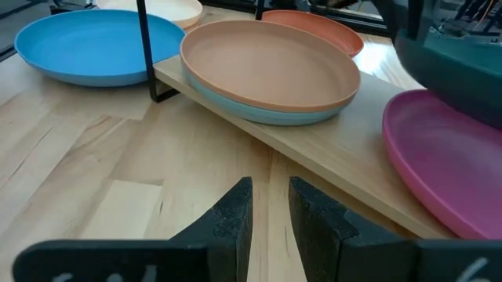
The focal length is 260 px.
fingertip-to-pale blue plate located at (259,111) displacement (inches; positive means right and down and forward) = [-0.1, -0.3, 4.2]
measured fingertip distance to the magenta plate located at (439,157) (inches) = 7.9
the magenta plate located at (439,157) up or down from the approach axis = down
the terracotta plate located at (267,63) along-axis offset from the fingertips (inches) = 8.3
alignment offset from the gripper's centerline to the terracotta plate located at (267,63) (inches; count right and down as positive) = [0.3, -1.5]
